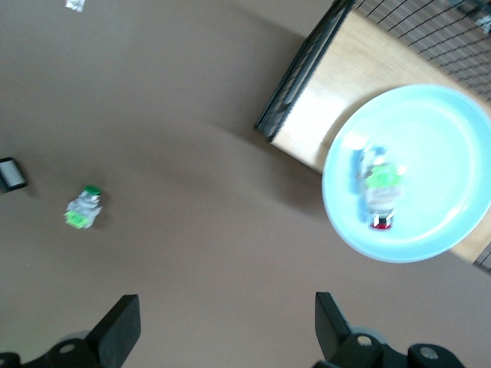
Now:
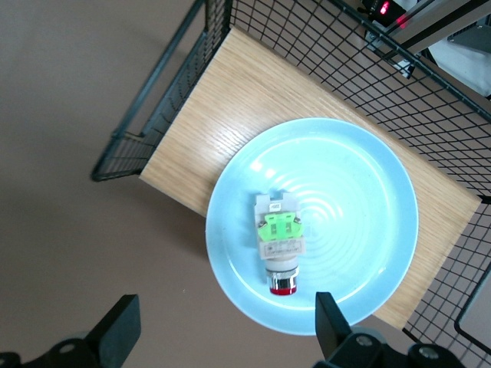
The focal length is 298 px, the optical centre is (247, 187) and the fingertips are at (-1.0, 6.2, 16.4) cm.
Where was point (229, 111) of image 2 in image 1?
[340, 82]
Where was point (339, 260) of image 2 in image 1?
[425, 204]
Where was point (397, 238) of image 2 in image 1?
[477, 185]
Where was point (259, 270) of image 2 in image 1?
[359, 212]
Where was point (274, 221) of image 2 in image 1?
[379, 172]
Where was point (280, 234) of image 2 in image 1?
[384, 182]
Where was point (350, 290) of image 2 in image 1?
[432, 228]
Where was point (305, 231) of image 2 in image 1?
[399, 180]
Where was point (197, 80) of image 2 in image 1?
[318, 58]
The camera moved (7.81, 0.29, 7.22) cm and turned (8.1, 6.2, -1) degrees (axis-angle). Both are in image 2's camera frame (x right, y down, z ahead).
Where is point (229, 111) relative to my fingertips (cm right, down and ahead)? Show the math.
Same point in image 1: (340, 82)
Lens distortion: small
Without the rotation = (340, 82) rotated by (-8.1, -6.2, 1) degrees = (304, 131)
Shift in x = 304 - 229 = 75 px
Pixels from centre = 304 - 247 = 57 px
Depth = (focal length * move right - pixels from centre * move ahead) / shift = (298 * 7.81 - 57 * 7.22) / 75 = (2327.38 - 411.54) / 75 = 1915.84 / 75 = 25.5 cm
Right of the camera = (x - centre x) * depth / focal length = (229 - 247) * 25.5 / 298 = -1.5 cm
Down from the camera = (y - centre y) * depth / focal length = (111 - 187) * 25.5 / 298 = -6.5 cm
Offset = (right, down, depth) - fingertips = (-1.5, -6.5, 25.5) - (-1.0, 6.2, 16.4) = (-0.5, -12.7, 9.1) cm
Between the fingers? no
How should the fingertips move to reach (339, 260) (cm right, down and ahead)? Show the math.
Same point in image 1: (425, 204)
Lens distortion: small
Without the rotation = (425, 204) rotated by (-8.1, -6.2, 1) degrees = (386, 247)
Shift in x = 386 - 339 = 47 px
Pixels from centre = 386 - 247 = 139 px
Depth = (focal length * move right - pixels from centre * move ahead) / shift = (298 * 7.81 - 139 * 7.22) / 47 = (2327.38 - 1003.58) / 47 = 1323.8 / 47 = 28.2 cm
Right of the camera = (x - centre x) * depth / focal length = (339 - 247) * 28.2 / 298 = 8.7 cm
Down from the camera = (y - centre y) * depth / focal length = (260 - 187) * 28.2 / 298 = 6.9 cm
Offset = (right, down, depth) - fingertips = (8.7, 6.9, 28.2) - (-1.0, 6.2, 16.4) = (9.7, 0.7, 11.8) cm
Between the fingers? no
